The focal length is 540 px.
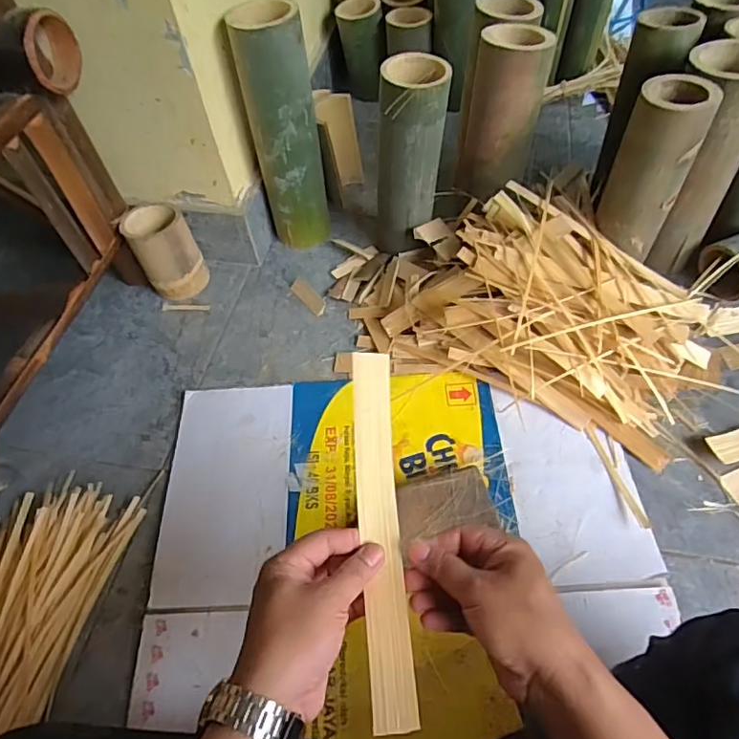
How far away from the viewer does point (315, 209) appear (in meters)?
0.848

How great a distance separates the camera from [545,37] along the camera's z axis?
67.5 cm

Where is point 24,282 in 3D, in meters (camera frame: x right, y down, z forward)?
(-0.594, -0.150, 0.933)

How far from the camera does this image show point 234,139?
0.758 m

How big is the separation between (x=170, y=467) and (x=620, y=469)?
53.5 centimetres

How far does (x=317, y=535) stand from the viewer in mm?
411

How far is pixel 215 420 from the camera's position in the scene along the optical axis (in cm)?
69.8

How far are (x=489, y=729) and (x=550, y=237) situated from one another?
55.7 cm

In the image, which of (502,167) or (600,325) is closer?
(600,325)

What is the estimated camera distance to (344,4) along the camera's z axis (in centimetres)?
104.9

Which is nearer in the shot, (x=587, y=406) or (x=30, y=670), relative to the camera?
(x=30, y=670)

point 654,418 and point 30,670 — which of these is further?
point 654,418

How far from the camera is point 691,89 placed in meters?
0.594

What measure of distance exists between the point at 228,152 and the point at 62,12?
23.0 cm

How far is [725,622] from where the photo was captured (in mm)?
387

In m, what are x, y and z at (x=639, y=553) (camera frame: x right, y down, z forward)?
(0.283, 0.193, 0.572)

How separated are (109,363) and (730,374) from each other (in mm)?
840

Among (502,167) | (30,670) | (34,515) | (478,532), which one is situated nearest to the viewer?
(478,532)

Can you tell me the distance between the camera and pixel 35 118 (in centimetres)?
61.7

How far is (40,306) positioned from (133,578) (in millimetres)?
416

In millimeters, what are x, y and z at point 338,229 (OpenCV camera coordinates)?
(-52, -237, 919)

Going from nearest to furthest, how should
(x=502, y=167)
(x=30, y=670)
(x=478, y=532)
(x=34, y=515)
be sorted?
(x=478, y=532), (x=30, y=670), (x=34, y=515), (x=502, y=167)

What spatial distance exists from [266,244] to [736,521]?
28.93 inches
